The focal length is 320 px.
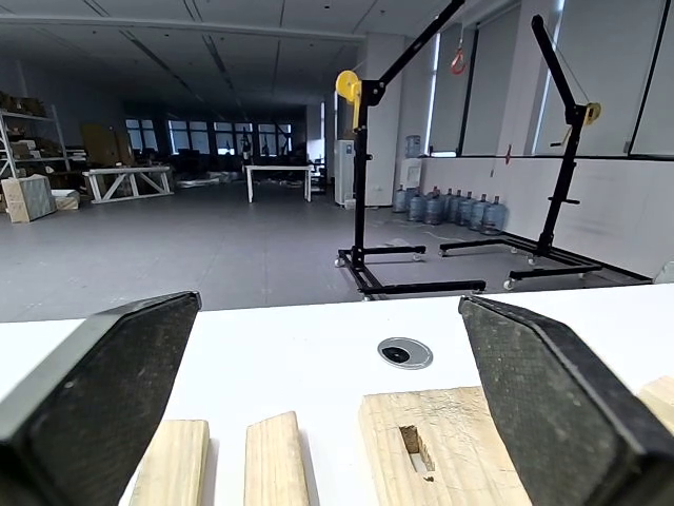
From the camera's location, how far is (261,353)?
349 millimetres

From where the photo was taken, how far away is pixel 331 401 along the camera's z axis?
0.282 m

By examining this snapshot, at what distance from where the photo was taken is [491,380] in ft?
0.258

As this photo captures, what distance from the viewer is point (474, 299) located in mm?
89

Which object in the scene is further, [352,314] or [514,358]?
[352,314]

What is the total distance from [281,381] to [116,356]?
0.854 ft

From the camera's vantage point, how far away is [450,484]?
0.614 ft

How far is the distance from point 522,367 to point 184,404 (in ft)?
0.937

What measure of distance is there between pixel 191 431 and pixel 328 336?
186 mm

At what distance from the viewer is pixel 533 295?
49.3 cm

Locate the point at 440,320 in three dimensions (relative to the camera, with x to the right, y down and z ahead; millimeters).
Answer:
(136, 60, 419)

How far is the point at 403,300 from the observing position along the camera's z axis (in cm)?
47.3

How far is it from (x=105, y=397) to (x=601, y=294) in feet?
2.087

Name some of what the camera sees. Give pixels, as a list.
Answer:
- yellow pulley (349, 84)

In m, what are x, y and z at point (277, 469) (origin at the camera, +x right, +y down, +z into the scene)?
(-0.037, 0.120, 0.198)

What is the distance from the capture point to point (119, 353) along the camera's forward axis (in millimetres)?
61

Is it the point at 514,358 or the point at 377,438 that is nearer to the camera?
the point at 514,358

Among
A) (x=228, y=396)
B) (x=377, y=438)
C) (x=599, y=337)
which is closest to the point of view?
(x=377, y=438)
